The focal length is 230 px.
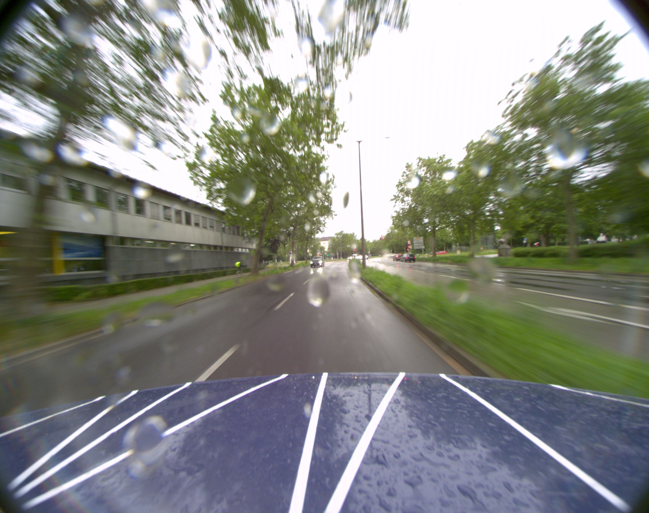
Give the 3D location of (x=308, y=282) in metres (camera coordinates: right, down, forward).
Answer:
(-1.14, 1.51, 14.70)

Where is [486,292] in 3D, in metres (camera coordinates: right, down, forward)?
(6.18, 1.27, 8.74)

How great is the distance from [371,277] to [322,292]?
3.09 m

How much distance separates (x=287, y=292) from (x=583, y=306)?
9927 mm

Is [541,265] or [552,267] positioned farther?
[541,265]

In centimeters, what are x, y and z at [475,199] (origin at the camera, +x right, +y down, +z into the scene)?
(1284, -507, 1955)

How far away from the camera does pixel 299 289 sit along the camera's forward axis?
11.7m

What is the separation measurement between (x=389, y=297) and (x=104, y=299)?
46.3 feet

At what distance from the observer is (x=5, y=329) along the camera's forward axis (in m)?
4.59

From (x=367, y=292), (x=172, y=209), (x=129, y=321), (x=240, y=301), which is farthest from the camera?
(x=172, y=209)

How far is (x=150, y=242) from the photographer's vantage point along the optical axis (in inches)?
870

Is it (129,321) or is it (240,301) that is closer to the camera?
(129,321)

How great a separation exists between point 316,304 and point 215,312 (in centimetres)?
327

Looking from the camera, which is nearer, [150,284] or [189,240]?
[150,284]

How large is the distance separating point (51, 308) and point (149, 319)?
1.95 m

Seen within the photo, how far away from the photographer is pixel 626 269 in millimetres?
11656

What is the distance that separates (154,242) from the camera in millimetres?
22670

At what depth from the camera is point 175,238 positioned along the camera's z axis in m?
23.3

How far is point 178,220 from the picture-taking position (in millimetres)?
26226

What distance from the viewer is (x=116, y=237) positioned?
17.1 meters

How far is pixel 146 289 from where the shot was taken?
1418cm

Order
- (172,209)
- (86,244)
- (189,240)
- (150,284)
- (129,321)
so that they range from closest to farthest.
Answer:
(129,321) → (150,284) → (86,244) → (172,209) → (189,240)

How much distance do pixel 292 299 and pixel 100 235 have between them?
16.5 meters
